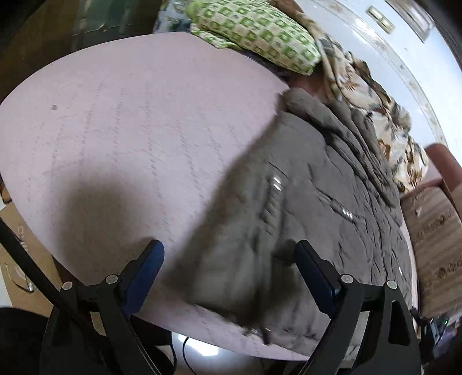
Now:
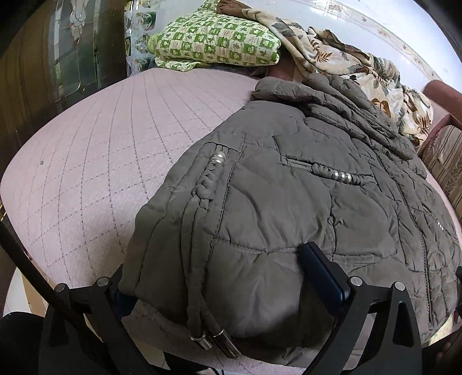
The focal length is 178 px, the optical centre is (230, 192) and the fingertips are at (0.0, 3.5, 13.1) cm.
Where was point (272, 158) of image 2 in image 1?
[310, 190]
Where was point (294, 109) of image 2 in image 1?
[319, 135]
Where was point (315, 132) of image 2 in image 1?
[334, 167]
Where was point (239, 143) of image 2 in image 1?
[288, 168]
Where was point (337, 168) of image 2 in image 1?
[345, 206]
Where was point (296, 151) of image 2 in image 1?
[323, 185]
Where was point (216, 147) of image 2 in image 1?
[273, 170]
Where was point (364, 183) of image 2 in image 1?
[358, 223]
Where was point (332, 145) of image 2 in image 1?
[344, 183]
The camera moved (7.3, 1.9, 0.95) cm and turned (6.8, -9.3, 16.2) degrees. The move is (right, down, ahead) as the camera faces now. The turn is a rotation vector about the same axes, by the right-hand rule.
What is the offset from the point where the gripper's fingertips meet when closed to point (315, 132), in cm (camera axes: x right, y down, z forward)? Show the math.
In image 1: (334, 167)
Lens distortion: too large to triangulate
Estimated depth: about 21.7 cm
Right of the camera: about 11.8 cm
Down from the camera: about -8.3 cm
From the fingertips = (right, down, depth) - fingertips = (11.8, -8.3, 21.7) - (0.0, 3.5, 13.1) = (11.8, -11.8, 8.6) cm
If I closed now, would that point be between the fingertips? no
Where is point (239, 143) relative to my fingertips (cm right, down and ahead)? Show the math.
In image 1: (288, 168)
Lens distortion: small
Corrected for the turn = (288, 168) rotated by (-6.8, 9.3, -16.2) degrees = (314, 168)
Parallax in x = 314 - 239 = 75 px
Pixels from centre = 314 - 230 = 84 px
Depth = (focal length * move right - pixels from centre * move ahead) / parallax = (178 * 7.3 - 84 * 0.95) / 75 = (1299.4 - 79.8) / 75 = 1219.6 / 75 = 16.3 cm
Right of the camera = (x - centre x) * depth / focal length = (239 - 230) * 16.3 / 178 = 0.8 cm
Down from the camera = (y - centre y) * depth / focal length = (143 - 192) * 16.3 / 178 = -4.5 cm
From the fingertips = (right, down, depth) - fingertips = (0.8, -4.5, 16.3) - (0.0, 3.5, 13.1) = (0.8, -8.0, 3.2) cm
If I closed now, would that point be between the fingertips? no
